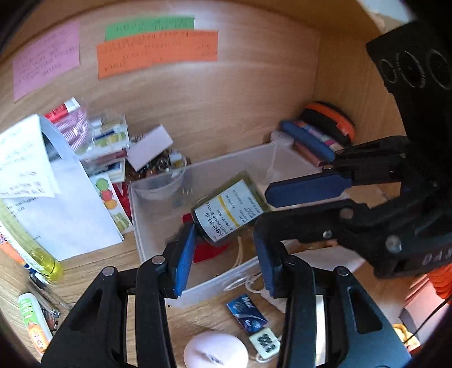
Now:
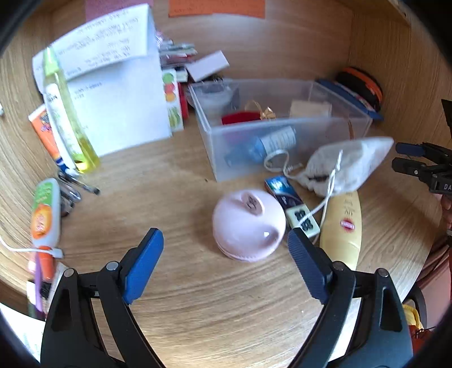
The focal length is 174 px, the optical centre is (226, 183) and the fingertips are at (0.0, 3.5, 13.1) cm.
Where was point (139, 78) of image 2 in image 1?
[71, 192]
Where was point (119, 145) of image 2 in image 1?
[75, 252]
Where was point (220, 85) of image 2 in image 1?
[165, 176]
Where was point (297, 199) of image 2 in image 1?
[260, 318]
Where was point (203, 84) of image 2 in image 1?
[145, 181]
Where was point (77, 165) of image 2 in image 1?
[43, 275]
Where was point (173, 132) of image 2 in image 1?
[124, 234]
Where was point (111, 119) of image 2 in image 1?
[59, 231]
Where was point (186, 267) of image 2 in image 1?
out of view
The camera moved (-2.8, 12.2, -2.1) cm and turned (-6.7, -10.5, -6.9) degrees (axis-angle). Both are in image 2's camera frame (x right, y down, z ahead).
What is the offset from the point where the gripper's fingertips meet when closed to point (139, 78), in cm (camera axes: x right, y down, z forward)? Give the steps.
Same point in image 1: (71, 192)
Lens distortion: too large to triangulate
Depth: about 19.2 cm
Right of the camera: about -12.4 cm
Down from the camera: about -14.9 cm
From the fingertips = (right, down, depth) - fingertips = (-12.4, -14.9, 19.2) - (0.0, 3.5, 13.1) = (-12.4, -18.4, 6.1) cm
Would closing now pinch that exact spot? no
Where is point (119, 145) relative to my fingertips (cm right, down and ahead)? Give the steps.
Same point in image 1: (75, 252)
Lens distortion: too large to triangulate
Depth: about 25.3 cm
Right of the camera: about -18.4 cm
Down from the camera: about -6.5 cm
From the fingertips = (right, down, depth) - fingertips = (-18.4, -6.5, 25.3) - (0.0, 3.5, 13.1) = (-18.4, -10.0, 12.2) cm
Would closing now pinch that exact spot? no
